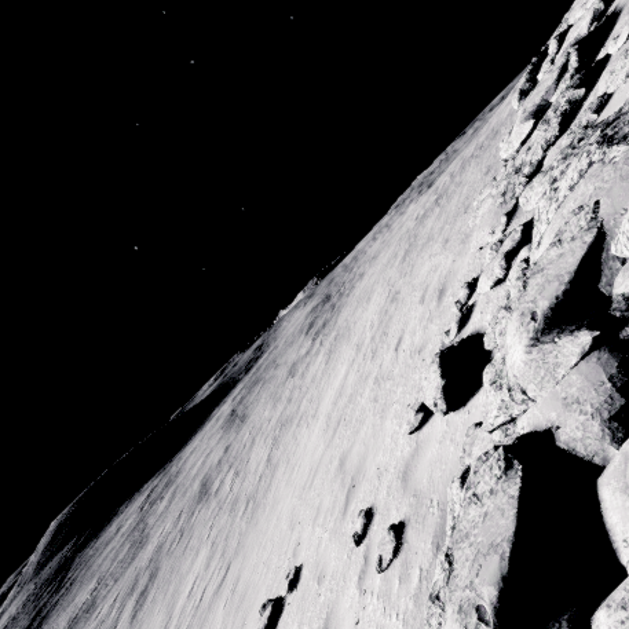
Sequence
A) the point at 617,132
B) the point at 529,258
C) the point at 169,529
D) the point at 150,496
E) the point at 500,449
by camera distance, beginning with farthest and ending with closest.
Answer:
the point at 150,496
the point at 169,529
the point at 529,258
the point at 617,132
the point at 500,449

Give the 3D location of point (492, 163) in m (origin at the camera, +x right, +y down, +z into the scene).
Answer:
(4.82, -4.06, 11.84)

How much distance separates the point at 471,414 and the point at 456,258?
5.51 meters

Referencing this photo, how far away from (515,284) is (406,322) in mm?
6315

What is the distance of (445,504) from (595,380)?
7.08 feet

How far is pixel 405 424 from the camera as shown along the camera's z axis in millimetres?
6653

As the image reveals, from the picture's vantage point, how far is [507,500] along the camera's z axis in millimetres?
2447

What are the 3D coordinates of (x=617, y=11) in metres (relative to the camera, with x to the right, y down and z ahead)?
(5.14, -5.11, 7.44)

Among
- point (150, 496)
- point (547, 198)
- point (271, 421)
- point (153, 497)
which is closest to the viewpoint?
point (547, 198)

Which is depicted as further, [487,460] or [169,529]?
[169,529]

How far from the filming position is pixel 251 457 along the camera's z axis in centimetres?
2711

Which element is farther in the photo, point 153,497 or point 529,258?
point 153,497

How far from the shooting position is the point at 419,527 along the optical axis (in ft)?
14.3

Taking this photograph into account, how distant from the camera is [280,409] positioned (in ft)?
94.9

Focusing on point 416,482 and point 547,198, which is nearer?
point 547,198

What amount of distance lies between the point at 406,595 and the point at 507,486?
213 centimetres

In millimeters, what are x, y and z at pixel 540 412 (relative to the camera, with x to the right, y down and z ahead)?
(1523, 661, 2847)

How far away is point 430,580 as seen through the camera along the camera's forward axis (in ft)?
12.0

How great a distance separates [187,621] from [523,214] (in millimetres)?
19940

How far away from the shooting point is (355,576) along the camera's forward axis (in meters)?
5.47

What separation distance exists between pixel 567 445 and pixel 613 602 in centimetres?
97

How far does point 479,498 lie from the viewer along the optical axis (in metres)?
2.69

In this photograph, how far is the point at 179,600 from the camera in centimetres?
2131
